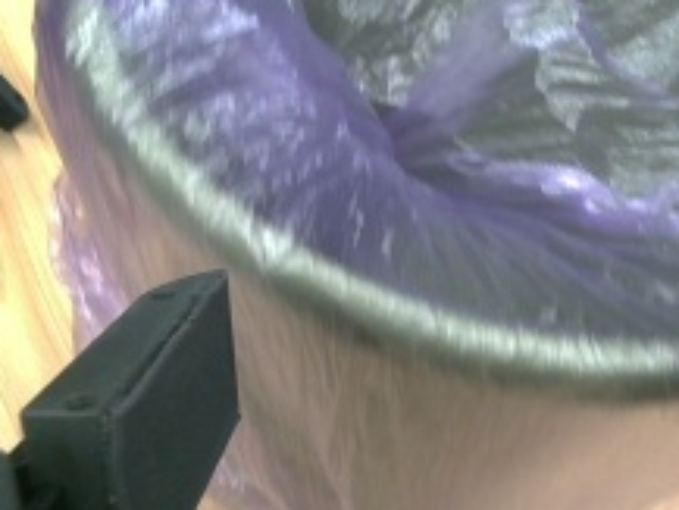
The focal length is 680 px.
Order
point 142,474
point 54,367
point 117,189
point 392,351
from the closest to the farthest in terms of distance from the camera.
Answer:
1. point 142,474
2. point 392,351
3. point 117,189
4. point 54,367

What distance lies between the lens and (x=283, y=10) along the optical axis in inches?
7.50

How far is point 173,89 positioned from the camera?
0.14m

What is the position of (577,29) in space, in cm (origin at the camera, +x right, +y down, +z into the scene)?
(7.4, -7.0, 20.3)

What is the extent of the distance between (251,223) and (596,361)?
66mm

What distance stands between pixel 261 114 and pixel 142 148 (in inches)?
1.00

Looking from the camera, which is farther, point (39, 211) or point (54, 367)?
point (39, 211)

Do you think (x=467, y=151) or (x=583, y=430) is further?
(x=467, y=151)

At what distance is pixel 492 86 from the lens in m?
0.21

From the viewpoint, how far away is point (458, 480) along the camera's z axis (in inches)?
5.68

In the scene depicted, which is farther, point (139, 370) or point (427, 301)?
point (427, 301)

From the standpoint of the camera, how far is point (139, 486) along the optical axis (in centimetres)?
7.0

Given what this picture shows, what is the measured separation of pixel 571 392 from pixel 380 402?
0.04 m

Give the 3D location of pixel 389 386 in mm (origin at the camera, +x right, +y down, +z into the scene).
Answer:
(9, 24, 125)

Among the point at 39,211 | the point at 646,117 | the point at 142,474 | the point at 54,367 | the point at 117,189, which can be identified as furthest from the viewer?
the point at 39,211

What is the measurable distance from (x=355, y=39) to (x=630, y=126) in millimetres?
94

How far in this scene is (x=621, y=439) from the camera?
0.13 m

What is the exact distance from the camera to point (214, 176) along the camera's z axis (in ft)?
0.42

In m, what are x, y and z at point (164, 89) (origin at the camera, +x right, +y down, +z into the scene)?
(-0.034, -0.033, 0.139)

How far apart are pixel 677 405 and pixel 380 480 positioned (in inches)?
2.53

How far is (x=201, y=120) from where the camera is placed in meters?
0.14

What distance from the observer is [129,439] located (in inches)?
2.67

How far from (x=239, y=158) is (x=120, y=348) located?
6.3 centimetres
